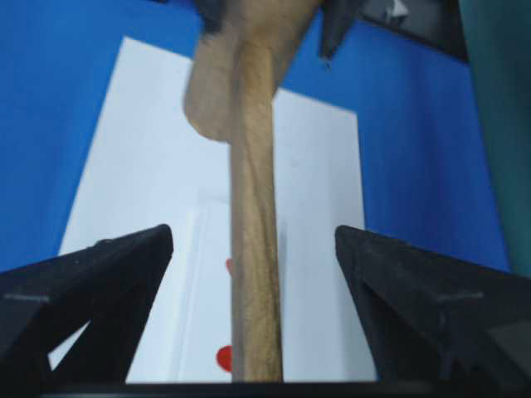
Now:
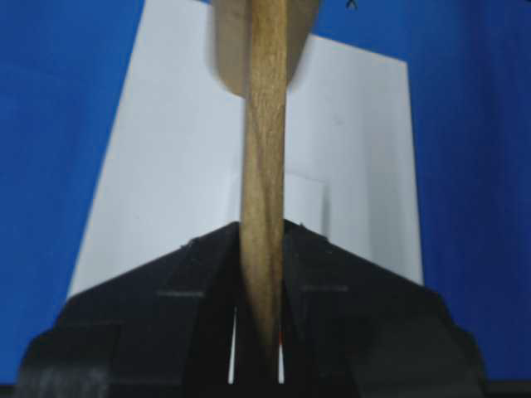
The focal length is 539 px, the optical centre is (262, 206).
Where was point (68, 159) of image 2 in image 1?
[42, 193]
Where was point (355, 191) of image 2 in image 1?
[310, 228]
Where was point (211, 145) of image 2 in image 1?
[178, 183]
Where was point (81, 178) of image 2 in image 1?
[55, 211]
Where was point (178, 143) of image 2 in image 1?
[147, 180]
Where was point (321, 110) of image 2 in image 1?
[279, 154]
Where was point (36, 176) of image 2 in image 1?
[11, 208]
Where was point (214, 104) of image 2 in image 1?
[181, 146]
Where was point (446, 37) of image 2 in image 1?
[392, 92]
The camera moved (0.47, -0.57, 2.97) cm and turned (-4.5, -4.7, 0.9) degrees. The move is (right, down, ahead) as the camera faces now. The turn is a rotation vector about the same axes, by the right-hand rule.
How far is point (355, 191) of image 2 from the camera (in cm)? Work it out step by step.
In image 1: (310, 228)
Lens distortion: small
With the camera's turn undone = (310, 228) rotated by (4.5, 4.7, -0.9) degrees = (355, 185)
Parallax in y = 185 - 191 = -6 px, too small to triangulate
Depth by eye: about 39.3 cm
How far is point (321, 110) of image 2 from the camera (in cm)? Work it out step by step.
In image 1: (279, 154)
Lens distortion: small
With the camera's turn undone = (279, 154) rotated by (4.5, 4.7, -0.9) degrees = (323, 110)
Parallax in x = 323 - 321 = 2 px, too small to triangulate
Depth by eye: about 42.0 cm
